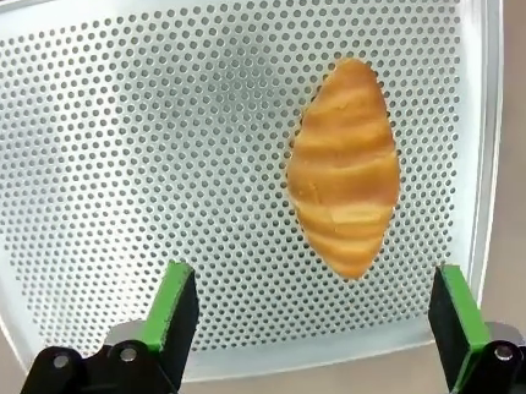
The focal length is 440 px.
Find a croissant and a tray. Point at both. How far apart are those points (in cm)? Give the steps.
Croissant: pixel (344, 169), depth ≈ 25.4 cm
Tray: pixel (105, 157), depth ≈ 27.2 cm
Difference across the image ≈ 15.5 cm
Depth difference = 27.2 - 25.4 = 1.8 cm
Total distance = √(difference across the image² + depth difference²) = √(15.5² + 1.8²) = 15.6 cm
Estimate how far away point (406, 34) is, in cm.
28.2
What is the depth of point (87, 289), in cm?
29.6
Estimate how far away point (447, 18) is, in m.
0.29
